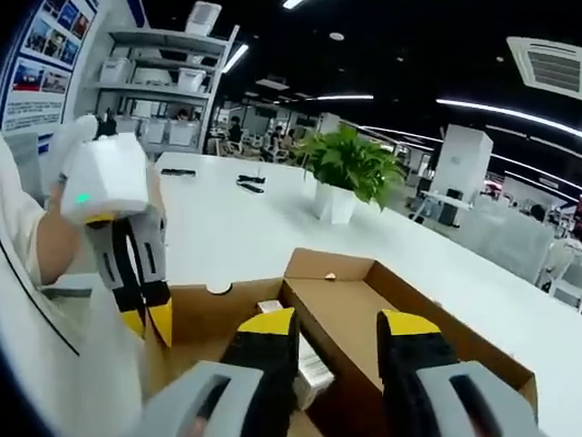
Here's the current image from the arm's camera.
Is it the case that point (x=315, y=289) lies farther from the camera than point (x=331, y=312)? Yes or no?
yes

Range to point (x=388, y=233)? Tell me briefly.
Its depth is about 0.784 m.

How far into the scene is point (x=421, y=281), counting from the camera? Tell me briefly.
The camera is 0.486 m from point (x=421, y=281).

